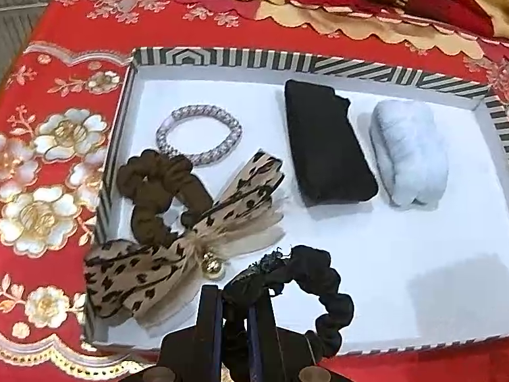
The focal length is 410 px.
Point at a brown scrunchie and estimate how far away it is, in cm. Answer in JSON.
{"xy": [154, 178], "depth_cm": 27.0}
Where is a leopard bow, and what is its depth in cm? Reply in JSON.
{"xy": [150, 282], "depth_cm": 22.9}
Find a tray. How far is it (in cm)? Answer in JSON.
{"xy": [457, 271], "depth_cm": 26.9}
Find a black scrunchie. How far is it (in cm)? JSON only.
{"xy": [307, 267], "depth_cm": 13.2}
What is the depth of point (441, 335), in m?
0.246
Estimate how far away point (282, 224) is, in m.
0.280
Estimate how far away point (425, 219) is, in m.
0.287
